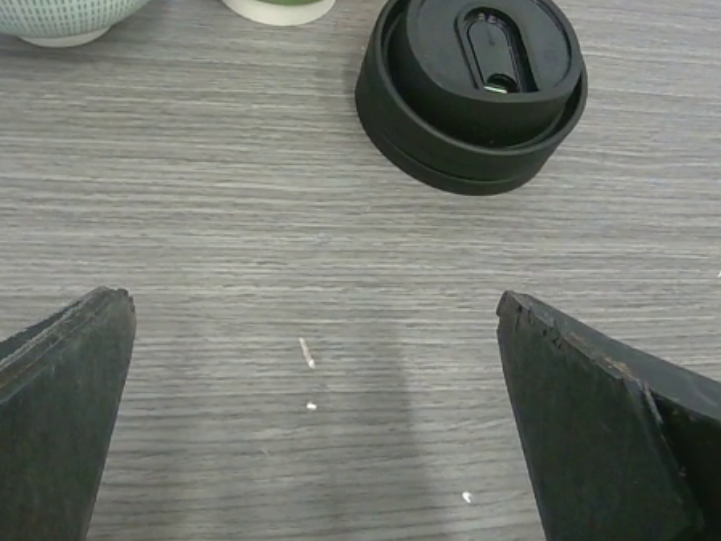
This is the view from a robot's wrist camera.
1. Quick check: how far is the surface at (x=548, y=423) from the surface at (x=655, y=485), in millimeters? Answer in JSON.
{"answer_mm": 38}
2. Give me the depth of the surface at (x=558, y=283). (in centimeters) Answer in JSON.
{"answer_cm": 24.5}
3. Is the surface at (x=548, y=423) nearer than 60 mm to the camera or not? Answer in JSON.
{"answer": false}
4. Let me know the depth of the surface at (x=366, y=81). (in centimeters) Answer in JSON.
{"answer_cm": 24.6}
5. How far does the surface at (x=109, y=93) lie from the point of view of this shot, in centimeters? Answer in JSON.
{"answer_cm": 24.0}
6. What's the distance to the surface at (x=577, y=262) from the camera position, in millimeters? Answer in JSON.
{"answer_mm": 251}
